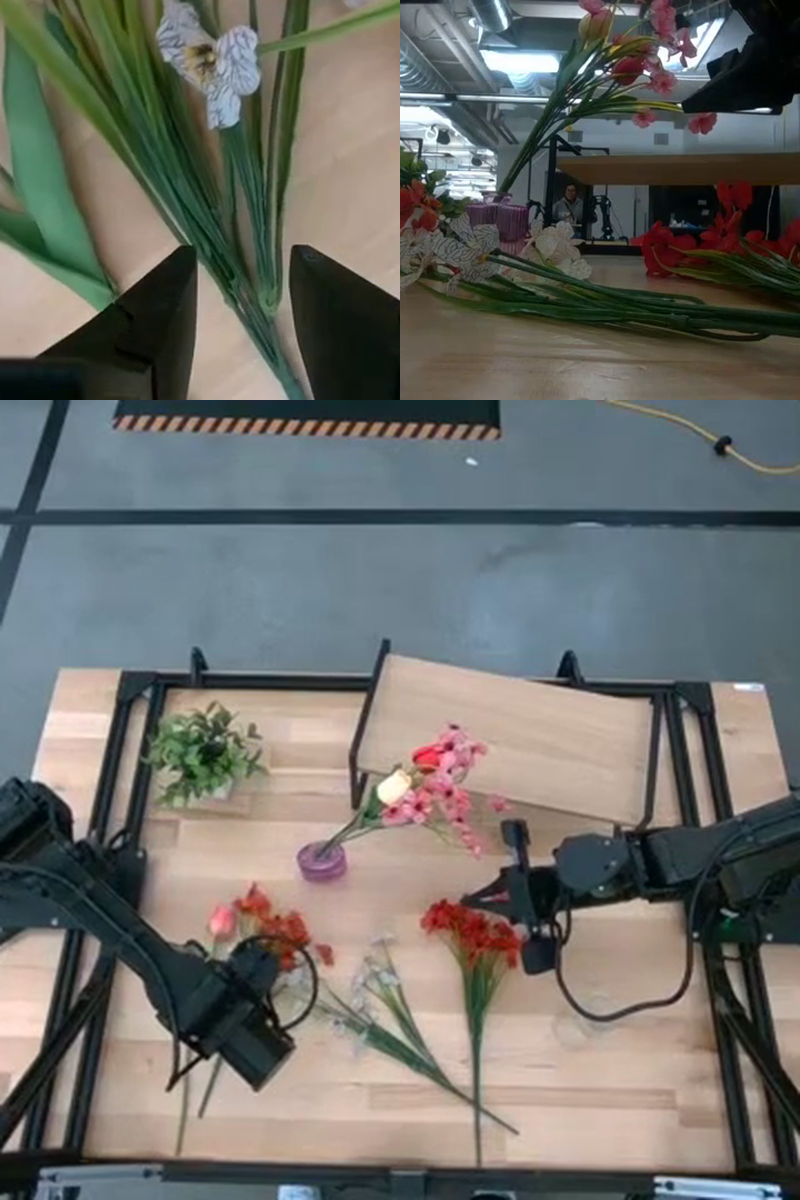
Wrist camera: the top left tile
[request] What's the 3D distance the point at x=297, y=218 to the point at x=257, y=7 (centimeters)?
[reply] 7.0
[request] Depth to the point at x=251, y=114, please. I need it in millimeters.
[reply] 145
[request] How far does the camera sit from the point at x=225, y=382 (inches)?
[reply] 7.1
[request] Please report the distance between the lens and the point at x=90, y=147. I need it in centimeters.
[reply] 15.7
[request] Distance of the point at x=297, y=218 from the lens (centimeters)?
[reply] 15.9
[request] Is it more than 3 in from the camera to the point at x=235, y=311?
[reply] yes
